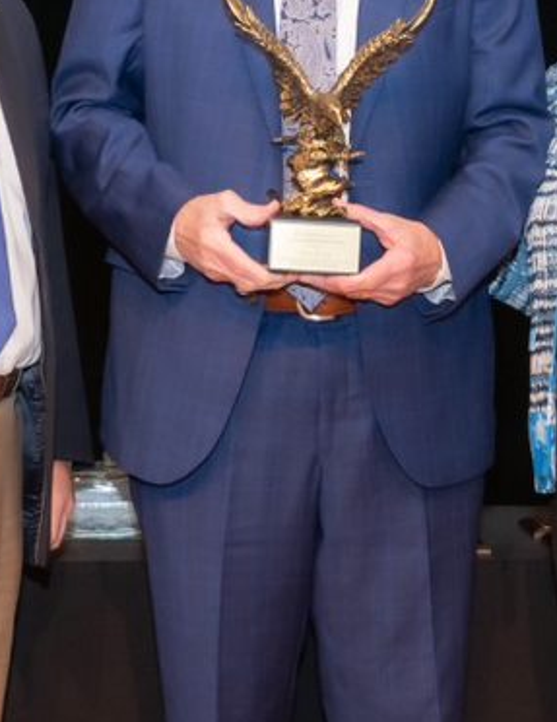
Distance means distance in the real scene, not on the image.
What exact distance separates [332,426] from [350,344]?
10 centimetres

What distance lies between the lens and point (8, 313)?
2.60 meters

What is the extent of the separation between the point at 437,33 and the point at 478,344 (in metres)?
0.40

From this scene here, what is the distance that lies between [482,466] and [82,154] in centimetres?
64

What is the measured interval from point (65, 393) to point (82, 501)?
0.53 metres

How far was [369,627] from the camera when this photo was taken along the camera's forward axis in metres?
2.65

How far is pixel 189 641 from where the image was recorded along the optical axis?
2647 millimetres

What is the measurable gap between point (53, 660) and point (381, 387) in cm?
66

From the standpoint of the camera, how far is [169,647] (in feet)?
8.79

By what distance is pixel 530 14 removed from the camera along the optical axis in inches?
108

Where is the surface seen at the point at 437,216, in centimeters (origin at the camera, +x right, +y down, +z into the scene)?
(19, -17, 259)

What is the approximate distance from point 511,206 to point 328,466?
0.39 meters

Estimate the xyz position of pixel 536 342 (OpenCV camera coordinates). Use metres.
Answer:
(0.33, -0.02, 2.74)

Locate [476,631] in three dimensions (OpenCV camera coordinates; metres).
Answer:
(0.27, 0.37, 2.92)

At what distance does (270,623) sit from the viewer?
264 cm

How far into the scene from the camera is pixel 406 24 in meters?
2.55

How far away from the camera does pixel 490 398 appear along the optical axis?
2.75m

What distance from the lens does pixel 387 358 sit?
8.55 feet
